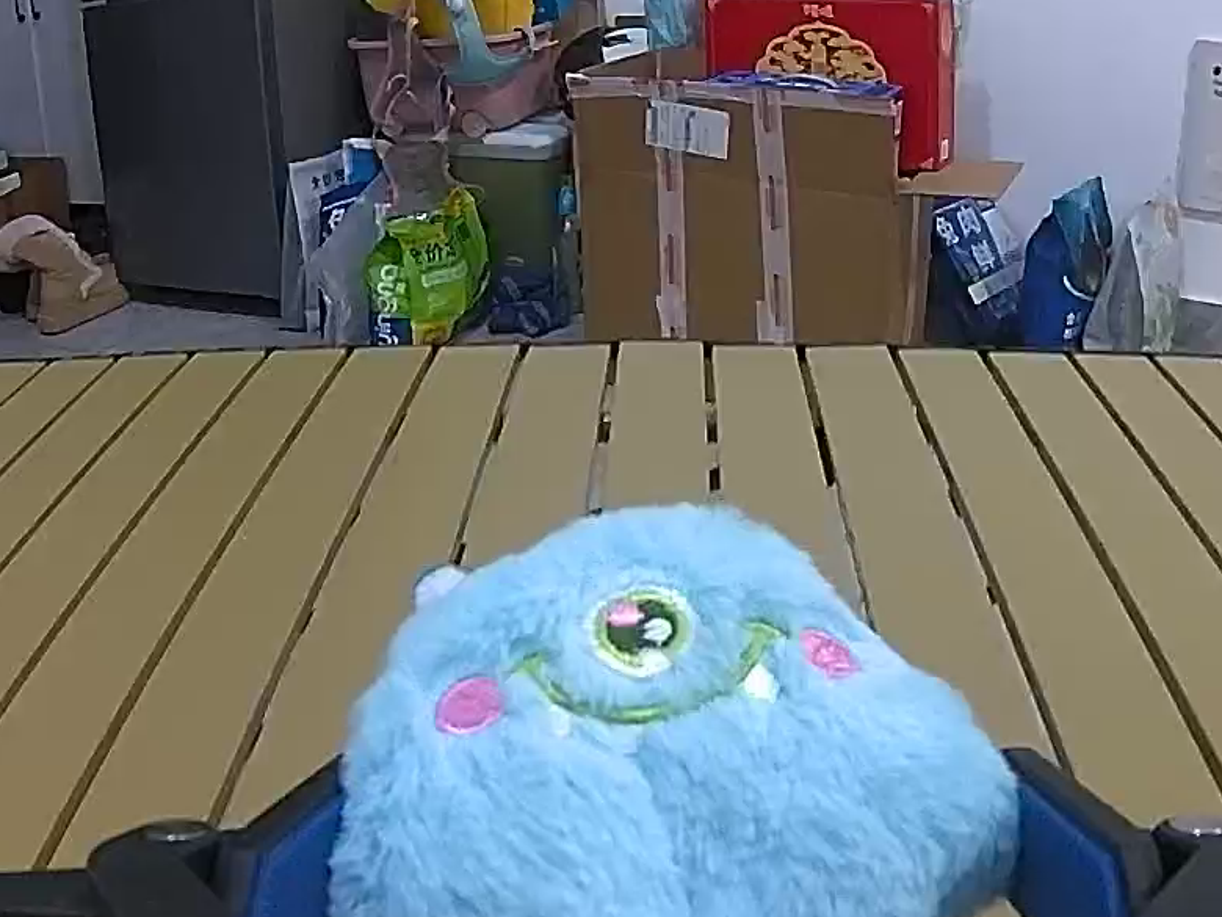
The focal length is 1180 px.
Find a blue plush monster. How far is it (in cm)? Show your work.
Position in the image: (668, 833)
Edges: (345, 791), (1016, 808)
Span in pixels = √((1016 - 345)² + (808 - 791)²) = 671 px
Actual span ≈ 7.6 cm
Distance from the camera = focal length · actual span / span in pixels = 1180 · 7.6 / 671 = 13.4 cm
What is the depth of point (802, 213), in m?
1.71
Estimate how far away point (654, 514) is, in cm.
15.6
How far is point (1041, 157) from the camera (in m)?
2.12
